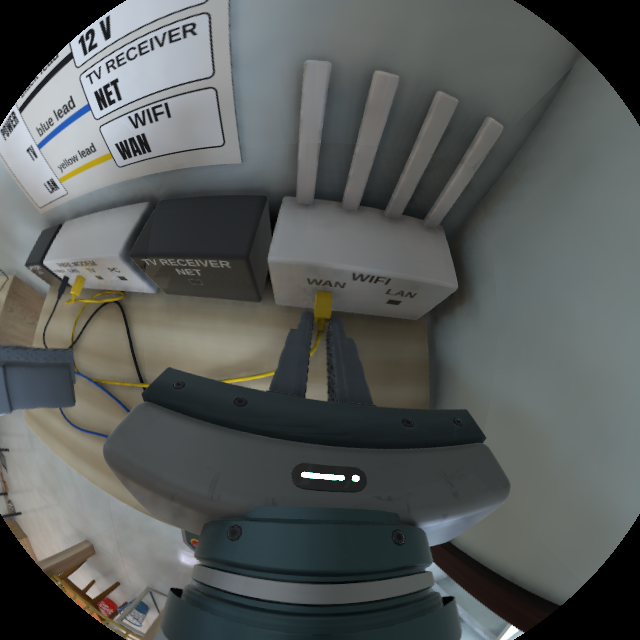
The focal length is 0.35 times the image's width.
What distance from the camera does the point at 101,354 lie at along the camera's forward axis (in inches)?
7.77

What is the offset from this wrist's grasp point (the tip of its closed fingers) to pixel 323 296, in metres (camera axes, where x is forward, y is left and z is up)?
(-0.005, -0.003, 0.027)

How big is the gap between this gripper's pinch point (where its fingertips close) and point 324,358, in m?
0.042

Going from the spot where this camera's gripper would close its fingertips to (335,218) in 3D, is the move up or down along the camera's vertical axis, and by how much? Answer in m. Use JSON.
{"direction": "up", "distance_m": 0.096}

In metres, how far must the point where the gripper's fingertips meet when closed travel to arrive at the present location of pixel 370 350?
0.069

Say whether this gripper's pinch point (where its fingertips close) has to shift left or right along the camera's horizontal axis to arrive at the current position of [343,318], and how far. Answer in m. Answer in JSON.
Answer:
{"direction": "right", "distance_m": 0.026}

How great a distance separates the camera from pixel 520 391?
118mm

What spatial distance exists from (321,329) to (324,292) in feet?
0.113

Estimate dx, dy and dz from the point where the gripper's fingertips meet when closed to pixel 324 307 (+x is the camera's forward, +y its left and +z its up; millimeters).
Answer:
(-9, -4, 17)

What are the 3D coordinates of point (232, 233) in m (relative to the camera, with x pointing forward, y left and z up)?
(0.170, 0.074, 0.073)

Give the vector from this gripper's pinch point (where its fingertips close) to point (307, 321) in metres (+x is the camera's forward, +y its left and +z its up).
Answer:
(-0.030, 0.010, 0.004)

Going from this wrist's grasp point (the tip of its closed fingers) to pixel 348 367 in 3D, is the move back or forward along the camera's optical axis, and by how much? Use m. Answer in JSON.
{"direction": "back", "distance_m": 0.086}

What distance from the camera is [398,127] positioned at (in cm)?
12.3

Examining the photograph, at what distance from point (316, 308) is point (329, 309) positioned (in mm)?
12

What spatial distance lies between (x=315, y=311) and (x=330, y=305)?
0.048 ft

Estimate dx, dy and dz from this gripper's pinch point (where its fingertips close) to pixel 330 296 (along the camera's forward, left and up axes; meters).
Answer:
(-0.005, -0.009, 0.027)

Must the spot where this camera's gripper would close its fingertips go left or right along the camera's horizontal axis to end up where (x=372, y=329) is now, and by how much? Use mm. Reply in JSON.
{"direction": "right", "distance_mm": 59}

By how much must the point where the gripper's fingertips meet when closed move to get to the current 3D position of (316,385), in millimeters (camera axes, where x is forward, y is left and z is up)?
(13, 4, -61)

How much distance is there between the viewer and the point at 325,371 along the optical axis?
0.227 meters

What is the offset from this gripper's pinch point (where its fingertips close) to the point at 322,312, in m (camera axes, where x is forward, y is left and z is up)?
(-0.010, -0.002, 0.012)
